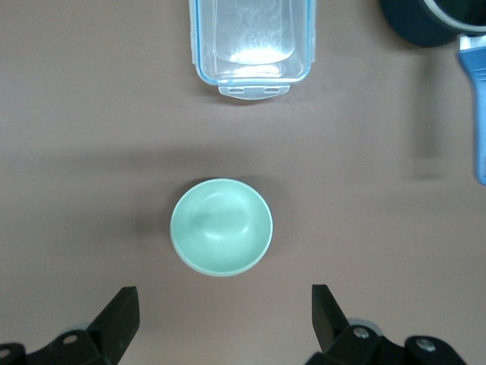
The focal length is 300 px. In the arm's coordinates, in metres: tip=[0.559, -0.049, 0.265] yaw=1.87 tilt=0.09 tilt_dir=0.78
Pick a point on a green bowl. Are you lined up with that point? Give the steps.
Green bowl: pixel (222, 224)
Going straight down, the gripper lands at: (228, 192)
Gap right in the image ≈ -0.010 m
Gap up in the image ≈ -0.049 m
Image right, in the arm's axes = (cos(yaw), sin(yaw)) = (cos(1.87), sin(1.87)) = (-0.295, 0.956)
Image up, in the arm's axes = (-sin(yaw), cos(yaw)) = (-0.956, -0.295)
Move = gap right × image right + gap up × image up = -0.010 × (-0.295, 0.956) + (-0.049) × (-0.956, -0.295) = (0.050, 0.005) m
New position = tip + move = (0.559, -0.049) + (0.050, 0.005) = (0.609, -0.044) m
Length of the move = √(0.050² + 0.005²) = 0.050 m
Lined up (within 0.02 m)? 0.050 ≥ 0.02, so no
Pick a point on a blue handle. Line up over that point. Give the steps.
Blue handle: pixel (473, 58)
Going straight down, the gripper lands at: (228, 192)
Gap right in the image ≈ 0.277 m
Gap up in the image ≈ 0.161 m
Image right, in the arm's axes = (cos(yaw), sin(yaw)) = (cos(1.87), sin(1.87)) = (-0.295, 0.956)
Image up, in the arm's axes = (-sin(yaw), cos(yaw)) = (-0.956, -0.295)
Move = gap right × image right + gap up × image up = 0.277 × (-0.295, 0.956) + 0.161 × (-0.956, -0.295) = (-0.236, 0.217) m
New position = tip + move = (0.559, -0.049) + (-0.236, 0.217) = (0.323, 0.168) m
Length of the move = √((-0.236)² + 0.217²) = 0.321 m
Already lined up (within 0.02 m)? 0.321 ≥ 0.02, so no
